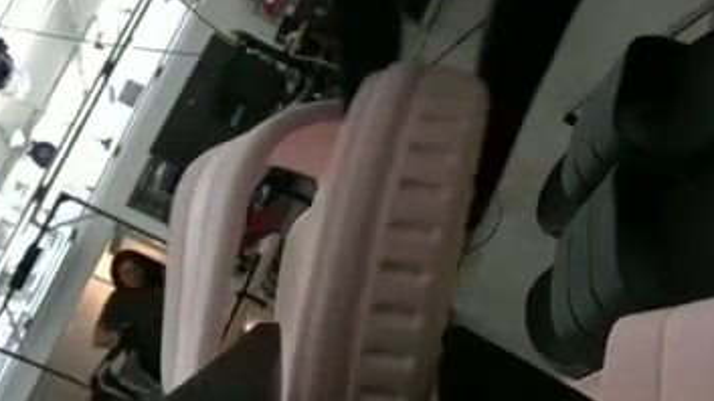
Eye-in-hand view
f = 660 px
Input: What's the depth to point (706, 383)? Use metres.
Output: Looks like 0.249 m.
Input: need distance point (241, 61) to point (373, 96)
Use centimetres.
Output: Looks like 324.7 cm.
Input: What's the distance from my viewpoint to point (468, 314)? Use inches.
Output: About 109.9 in.
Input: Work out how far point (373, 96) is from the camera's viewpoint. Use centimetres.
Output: Approximately 9.0 cm.
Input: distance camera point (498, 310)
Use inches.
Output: Close to 100.8 in.
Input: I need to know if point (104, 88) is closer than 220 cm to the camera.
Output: no
